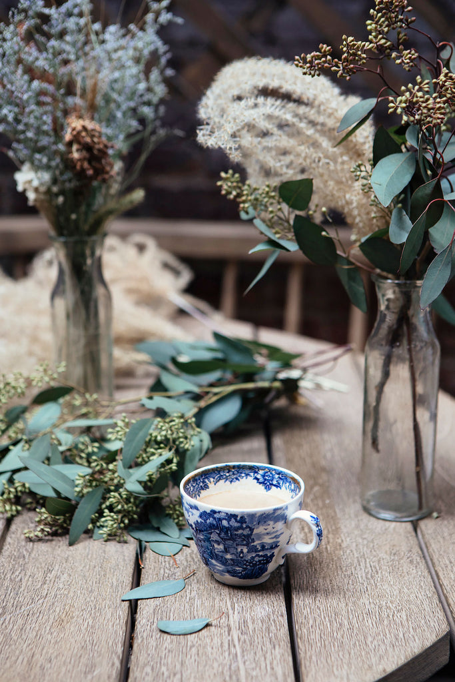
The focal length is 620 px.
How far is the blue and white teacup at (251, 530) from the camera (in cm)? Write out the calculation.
Edges: (187, 523), (320, 523)
Actual span ≈ 12.6 cm
Span in the image = 320 - 187 = 133 px
Distance = focal length * actual span / span in the image = 620 * 12.6 / 133 = 58.7 cm
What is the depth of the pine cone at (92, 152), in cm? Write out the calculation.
Edges: (90, 119), (90, 181)
Actual span ≈ 8.2 cm
Span in the image = 181 - 119 = 62 px
Distance = focal length * actual span / span in the image = 620 * 8.2 / 62 = 82.0 cm
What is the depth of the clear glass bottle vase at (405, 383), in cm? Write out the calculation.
Edges: (409, 281), (395, 522)
Actual span ≈ 28.6 cm
Span in the image = sqrt((409 - 395)^2 + (522 - 281)^2) = 241 px
Distance = focal length * actual span / span in the image = 620 * 28.6 / 241 = 73.6 cm
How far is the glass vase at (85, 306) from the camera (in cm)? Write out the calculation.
Edges: (78, 237), (85, 391)
Actual span ≈ 23.7 cm
Span in the image = sqrt((85 - 78)^2 + (391 - 237)^2) = 154 px
Distance = focal length * actual span / span in the image = 620 * 23.7 / 154 = 95.4 cm
